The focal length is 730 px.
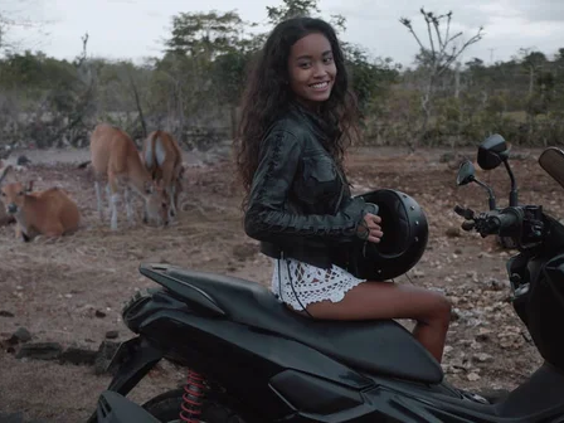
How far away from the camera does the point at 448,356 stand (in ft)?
16.0

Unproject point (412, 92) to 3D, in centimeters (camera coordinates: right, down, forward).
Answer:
(337, -308, 1892)

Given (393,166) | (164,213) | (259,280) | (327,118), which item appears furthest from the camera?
(393,166)

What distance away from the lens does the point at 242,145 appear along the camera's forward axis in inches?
122

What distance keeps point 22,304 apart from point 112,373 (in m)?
2.23

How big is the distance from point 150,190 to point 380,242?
8.02 m

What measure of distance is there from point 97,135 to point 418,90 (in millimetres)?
9983

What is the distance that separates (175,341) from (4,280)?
16.9 ft

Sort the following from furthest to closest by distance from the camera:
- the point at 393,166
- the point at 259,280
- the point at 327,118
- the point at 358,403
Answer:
the point at 393,166 > the point at 259,280 > the point at 327,118 > the point at 358,403

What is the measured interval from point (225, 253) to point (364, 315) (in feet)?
18.8

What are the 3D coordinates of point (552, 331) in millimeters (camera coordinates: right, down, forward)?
(959, 427, 2596)

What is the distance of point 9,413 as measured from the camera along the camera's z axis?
167 inches

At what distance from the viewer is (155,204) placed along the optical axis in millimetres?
10488

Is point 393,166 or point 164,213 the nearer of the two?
point 164,213

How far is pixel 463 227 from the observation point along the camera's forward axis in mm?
2610

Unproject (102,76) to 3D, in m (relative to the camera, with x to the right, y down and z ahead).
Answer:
(-5.25, -3.96, 21.40)

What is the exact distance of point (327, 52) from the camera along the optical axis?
2900 mm

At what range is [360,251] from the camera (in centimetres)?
279

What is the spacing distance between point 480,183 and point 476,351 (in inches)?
103

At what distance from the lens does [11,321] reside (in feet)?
19.3

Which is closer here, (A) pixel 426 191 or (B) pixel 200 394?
(B) pixel 200 394

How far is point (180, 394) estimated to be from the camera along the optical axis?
9.49ft

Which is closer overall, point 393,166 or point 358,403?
point 358,403
